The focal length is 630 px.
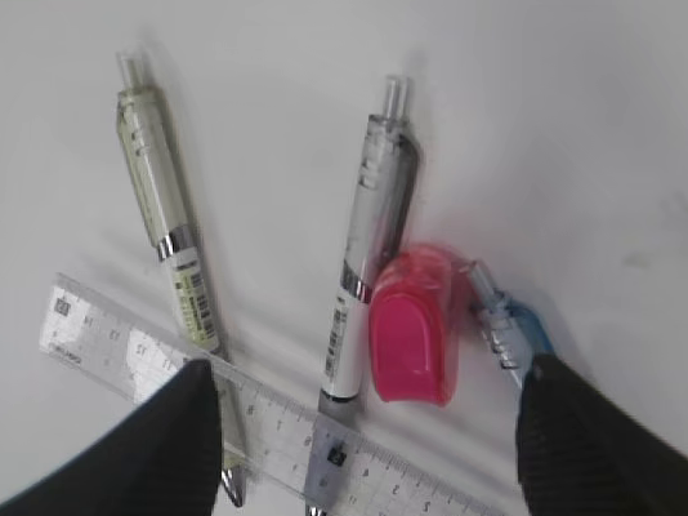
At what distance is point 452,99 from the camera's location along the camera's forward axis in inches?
6.59

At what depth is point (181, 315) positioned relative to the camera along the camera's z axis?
0.199 metres

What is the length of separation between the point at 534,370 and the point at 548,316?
0.233ft

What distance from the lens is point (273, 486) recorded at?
21.9 centimetres

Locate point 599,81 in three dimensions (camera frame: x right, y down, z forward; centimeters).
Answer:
(6.4, -4.4, 15.5)

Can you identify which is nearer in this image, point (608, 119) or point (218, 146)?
point (608, 119)

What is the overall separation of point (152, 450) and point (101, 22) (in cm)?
15.1

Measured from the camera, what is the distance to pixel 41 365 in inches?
9.34

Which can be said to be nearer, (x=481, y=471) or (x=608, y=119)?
(x=608, y=119)

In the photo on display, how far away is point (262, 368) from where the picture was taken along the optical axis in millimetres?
208

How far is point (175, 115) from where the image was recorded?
194 millimetres

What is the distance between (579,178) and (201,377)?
10.9 centimetres

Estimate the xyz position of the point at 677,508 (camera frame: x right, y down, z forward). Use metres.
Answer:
(0.037, 0.028, 0.070)

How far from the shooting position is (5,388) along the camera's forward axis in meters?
0.246

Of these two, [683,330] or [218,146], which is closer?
[683,330]

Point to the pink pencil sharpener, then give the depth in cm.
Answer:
(415, 327), 15.0 cm

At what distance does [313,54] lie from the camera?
0.176 meters

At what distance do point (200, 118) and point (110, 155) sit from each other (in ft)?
0.115
